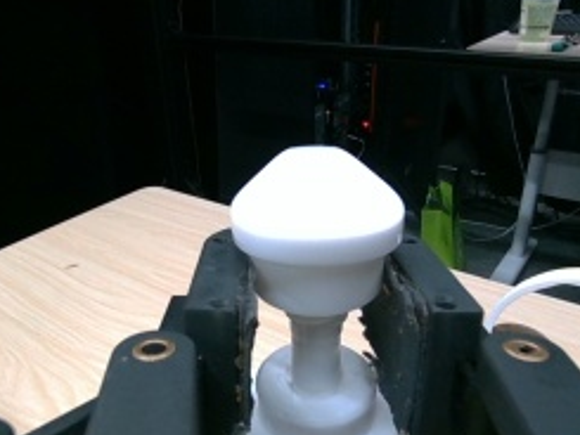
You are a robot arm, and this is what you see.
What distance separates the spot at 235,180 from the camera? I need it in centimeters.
That's 187.0 cm.
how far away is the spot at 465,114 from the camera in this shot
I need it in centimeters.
200.7 cm.
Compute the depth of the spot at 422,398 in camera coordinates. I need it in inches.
It's about 3.1 in away.
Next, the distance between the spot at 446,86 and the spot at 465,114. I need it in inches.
It comes to 8.7 in.
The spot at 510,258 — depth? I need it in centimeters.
171.4 cm or so.
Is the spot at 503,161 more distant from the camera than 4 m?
no
